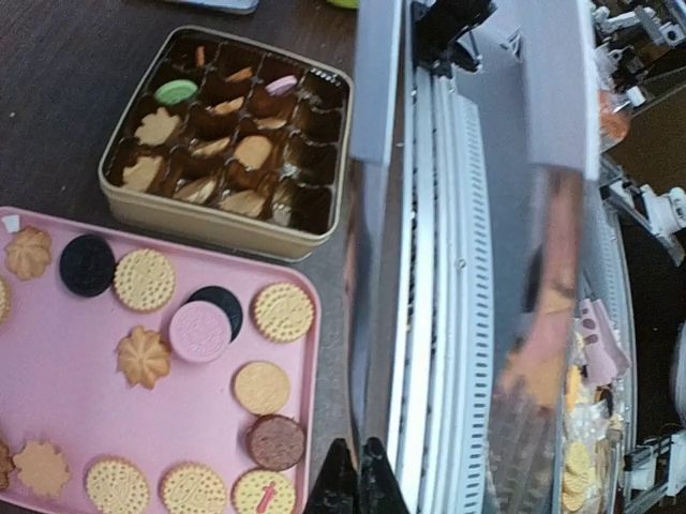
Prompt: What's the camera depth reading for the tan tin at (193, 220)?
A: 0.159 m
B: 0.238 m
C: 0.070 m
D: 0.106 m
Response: B

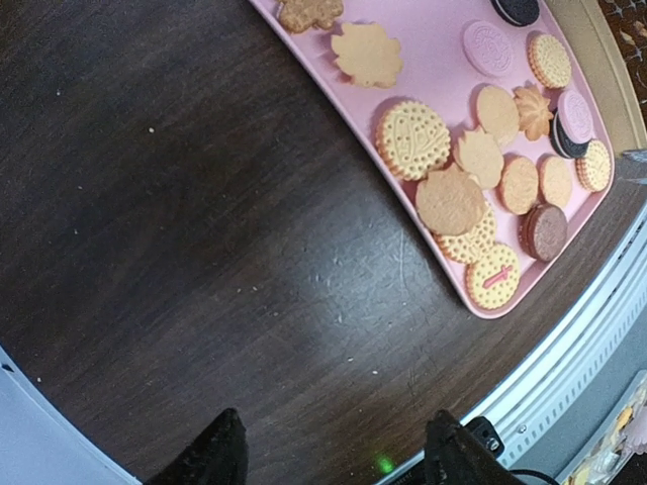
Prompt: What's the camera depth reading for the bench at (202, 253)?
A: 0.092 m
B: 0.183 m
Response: B

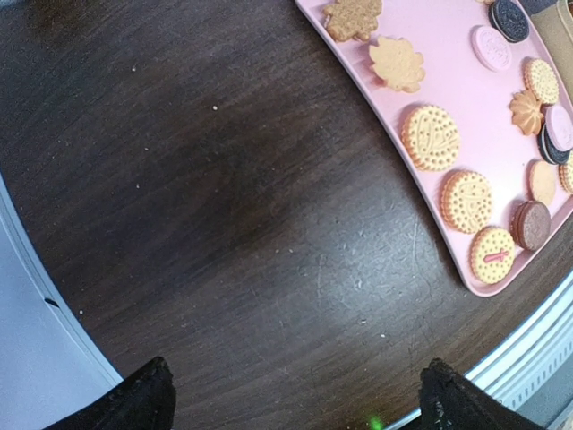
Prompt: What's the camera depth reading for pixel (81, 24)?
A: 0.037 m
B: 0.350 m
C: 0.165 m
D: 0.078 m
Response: C

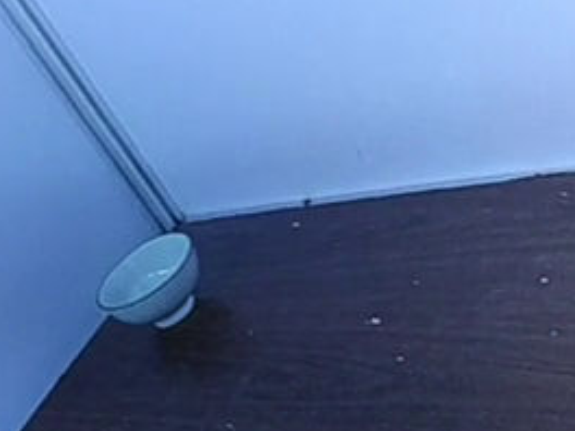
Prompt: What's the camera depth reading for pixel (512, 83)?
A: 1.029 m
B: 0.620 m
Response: B

